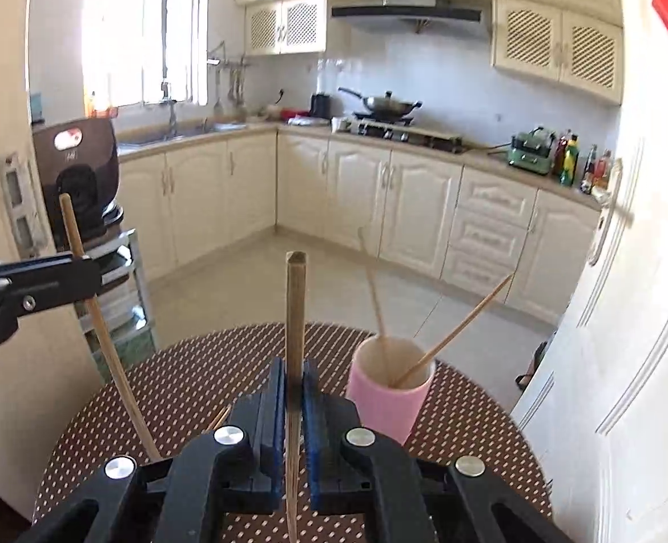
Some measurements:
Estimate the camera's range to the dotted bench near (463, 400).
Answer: about 403 millimeters
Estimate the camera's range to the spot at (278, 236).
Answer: about 2385 millimeters
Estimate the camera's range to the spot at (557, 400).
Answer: about 639 millimeters
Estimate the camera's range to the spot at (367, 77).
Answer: about 2123 millimeters
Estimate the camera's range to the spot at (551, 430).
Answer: about 597 millimeters
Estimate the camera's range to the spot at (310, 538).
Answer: about 243 millimeters
